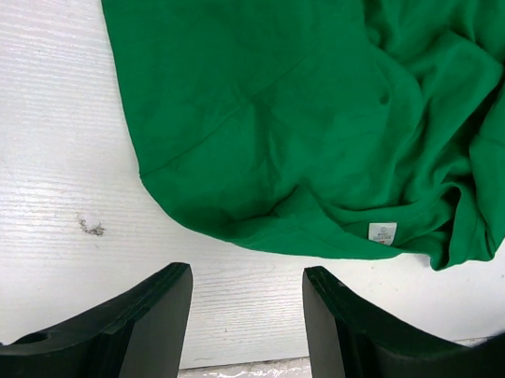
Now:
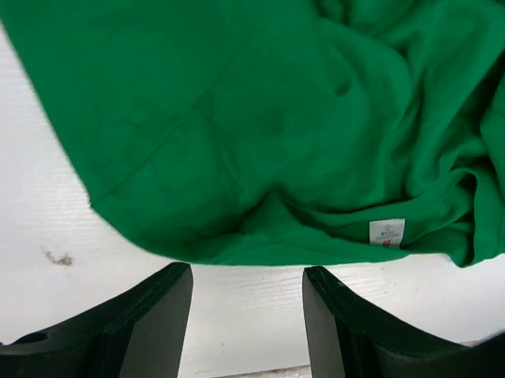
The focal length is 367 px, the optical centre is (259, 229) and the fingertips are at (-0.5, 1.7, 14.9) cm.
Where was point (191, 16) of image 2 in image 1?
[271, 21]
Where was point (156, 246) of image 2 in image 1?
[192, 223]
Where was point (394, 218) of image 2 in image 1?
[389, 222]
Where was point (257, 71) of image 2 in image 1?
[318, 75]
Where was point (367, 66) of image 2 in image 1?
[395, 87]
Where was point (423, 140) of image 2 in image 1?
[425, 155]
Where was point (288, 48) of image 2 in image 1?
[346, 60]
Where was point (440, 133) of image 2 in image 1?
[438, 151]
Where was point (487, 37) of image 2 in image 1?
[482, 79]
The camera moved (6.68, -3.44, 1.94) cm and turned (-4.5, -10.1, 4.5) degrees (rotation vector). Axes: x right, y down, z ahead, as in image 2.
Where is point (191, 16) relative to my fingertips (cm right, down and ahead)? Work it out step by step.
In image 1: (271, 21)
Lens distortion: small
Without the rotation = (271, 21) rotated by (4.5, 10.1, -4.5) degrees = (320, -26)
Shift in x = 320 - 191 = 129 px
Pixels from centre = 320 - 259 = 61 px
Depth = (focal length * move right - pixels from centre * move ahead) / shift = (367 * 6.68 - 61 * 1.94) / 129 = (2451.56 - 118.34) / 129 = 2333.22 / 129 = 18.1 cm
Right of the camera ~ -3.4 cm
Down from the camera ~ -10.7 cm
Offset = (right, down, depth) - fingertips = (-3.4, -10.7, 18.1) - (-0.5, 1.7, 14.9) = (-2.9, -12.4, 3.2) cm
Between the fingers? no
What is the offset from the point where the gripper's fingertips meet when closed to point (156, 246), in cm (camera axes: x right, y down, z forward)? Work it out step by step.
In image 1: (192, 223)
Lens distortion: small
Without the rotation = (192, 223) rotated by (4.5, 10.1, -4.5) degrees = (256, 197)
Shift in x = 256 - 156 = 100 px
Pixels from centre = 256 - 259 = -3 px
Depth = (focal length * move right - pixels from centre * move ahead) / shift = (367 * 6.68 - (-3) * 1.94) / 100 = (2451.56 - (-5.82)) / 100 = 2457.38 / 100 = 24.6 cm
Right of the camera = (x - centre x) * depth / focal length = (156 - 259) * 24.6 / 367 = -6.9 cm
Down from the camera = (y - centre y) * depth / focal length = (246 - 229) * 24.6 / 367 = 1.1 cm
Offset = (right, down, depth) - fingertips = (-6.9, 1.1, 24.6) - (-0.5, 1.7, 14.9) = (-6.4, -0.6, 9.7) cm
Between the fingers? no
